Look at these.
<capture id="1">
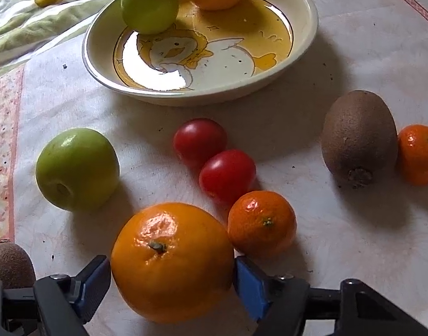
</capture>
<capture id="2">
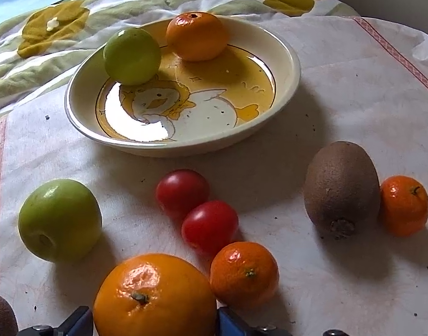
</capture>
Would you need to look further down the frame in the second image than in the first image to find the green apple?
Yes.
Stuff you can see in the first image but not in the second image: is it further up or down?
Down.
